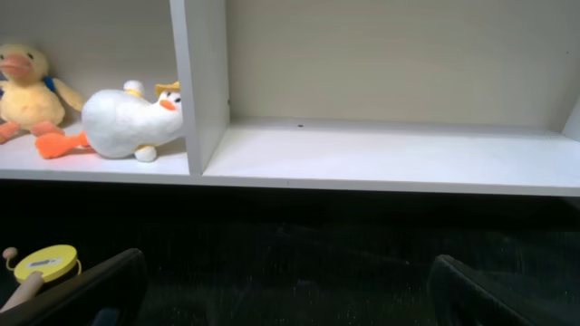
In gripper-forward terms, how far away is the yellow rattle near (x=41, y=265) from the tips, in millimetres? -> about 136 mm
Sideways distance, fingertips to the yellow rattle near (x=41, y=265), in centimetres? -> 25.3 cm to the left
